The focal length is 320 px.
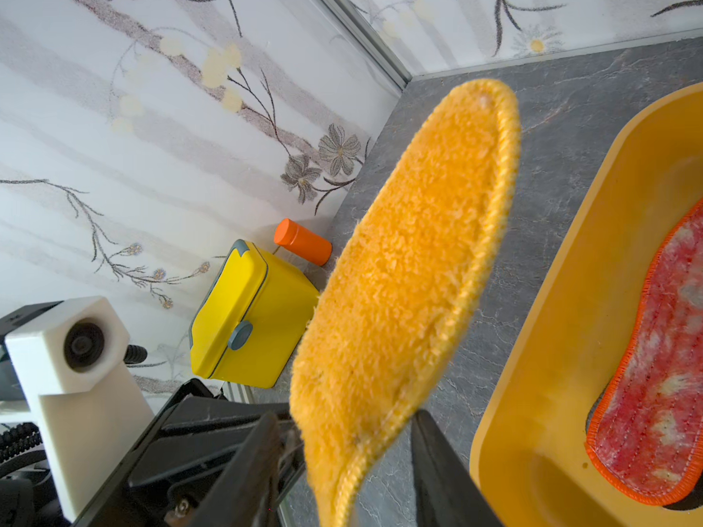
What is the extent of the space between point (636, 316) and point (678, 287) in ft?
0.127

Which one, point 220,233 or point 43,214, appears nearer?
point 43,214

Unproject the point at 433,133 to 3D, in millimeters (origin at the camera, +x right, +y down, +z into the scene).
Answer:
(29, -44, 116)

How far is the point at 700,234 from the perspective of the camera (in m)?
0.252

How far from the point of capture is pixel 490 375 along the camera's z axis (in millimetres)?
352

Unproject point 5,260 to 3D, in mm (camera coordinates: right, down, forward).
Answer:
(-572, -5, 511)

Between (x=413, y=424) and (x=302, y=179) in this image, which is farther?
(x=302, y=179)

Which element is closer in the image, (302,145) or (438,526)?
(438,526)

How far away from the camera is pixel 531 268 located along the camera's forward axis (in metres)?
0.364

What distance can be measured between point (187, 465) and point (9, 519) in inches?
3.75

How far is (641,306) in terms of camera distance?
25.8 cm

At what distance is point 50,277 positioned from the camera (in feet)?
1.809

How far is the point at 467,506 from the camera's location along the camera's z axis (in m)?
0.066

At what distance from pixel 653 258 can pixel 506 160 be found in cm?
27.1

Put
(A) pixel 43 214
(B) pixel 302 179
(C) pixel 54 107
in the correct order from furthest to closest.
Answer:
(B) pixel 302 179, (A) pixel 43 214, (C) pixel 54 107

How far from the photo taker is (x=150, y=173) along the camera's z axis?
1.884 ft

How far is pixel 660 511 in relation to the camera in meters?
0.236

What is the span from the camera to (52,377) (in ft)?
0.396

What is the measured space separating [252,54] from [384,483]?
2.236 feet

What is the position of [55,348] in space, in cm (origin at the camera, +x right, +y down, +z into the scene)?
(-11.3, 3.0, 12.0)

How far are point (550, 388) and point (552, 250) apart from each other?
137 millimetres

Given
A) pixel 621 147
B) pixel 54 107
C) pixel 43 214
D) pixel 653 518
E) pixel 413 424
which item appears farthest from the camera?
pixel 43 214

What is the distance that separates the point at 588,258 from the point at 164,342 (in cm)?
75.3
